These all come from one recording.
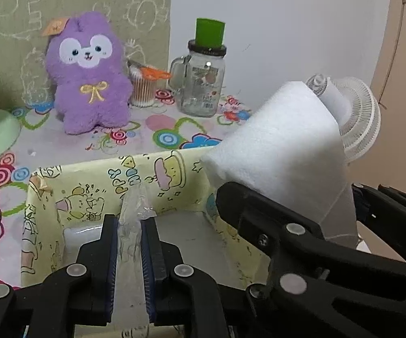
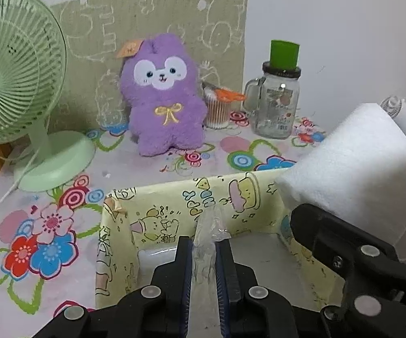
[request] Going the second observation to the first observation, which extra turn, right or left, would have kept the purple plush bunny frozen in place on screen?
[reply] left
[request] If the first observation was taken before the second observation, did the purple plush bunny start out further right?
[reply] no
